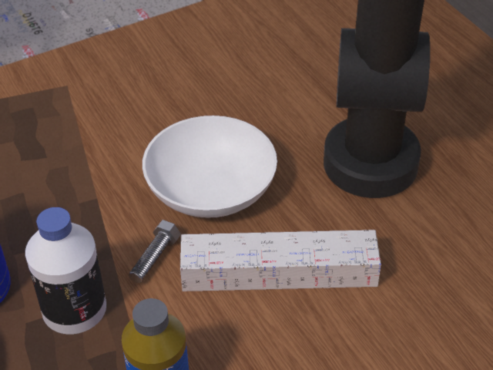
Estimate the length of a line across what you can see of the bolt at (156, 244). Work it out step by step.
Physical size ≈ 7.6 cm
Edge pixels: (129, 277), (174, 224)
Size in the image = √((174 - 129)² + (277 - 224)²) = 70 px
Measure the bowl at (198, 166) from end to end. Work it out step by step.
Physical size ≈ 14.7 cm
Edge pixels: (142, 166), (276, 166)
Size in the image = 276 - 142 = 134 px
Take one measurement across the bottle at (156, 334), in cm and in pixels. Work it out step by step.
Physical size ≈ 5.4 cm
Edge pixels: (122, 334), (185, 334)
Size in the image = 185 - 122 = 63 px
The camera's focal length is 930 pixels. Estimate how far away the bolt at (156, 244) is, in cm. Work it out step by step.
Distance from the camera = focal length × physical size / size in the image = 930 × 7.6 / 70 = 101.0 cm
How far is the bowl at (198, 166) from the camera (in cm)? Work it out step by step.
Distance from the camera = focal length × physical size / size in the image = 930 × 14.7 / 134 = 102.0 cm
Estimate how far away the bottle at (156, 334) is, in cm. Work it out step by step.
Distance from the camera = focal length × physical size / size in the image = 930 × 5.4 / 63 = 79.7 cm
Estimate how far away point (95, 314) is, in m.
0.919
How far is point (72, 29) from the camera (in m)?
2.541
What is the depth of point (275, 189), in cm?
105.7
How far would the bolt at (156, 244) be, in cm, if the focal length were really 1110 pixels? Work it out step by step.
Distance from the camera = focal length × physical size / size in the image = 1110 × 7.6 / 70 = 120.5 cm
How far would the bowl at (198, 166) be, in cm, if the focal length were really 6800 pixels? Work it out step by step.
Distance from the camera = focal length × physical size / size in the image = 6800 × 14.7 / 134 = 746.0 cm
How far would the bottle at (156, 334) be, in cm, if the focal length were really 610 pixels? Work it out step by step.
Distance from the camera = focal length × physical size / size in the image = 610 × 5.4 / 63 = 52.3 cm
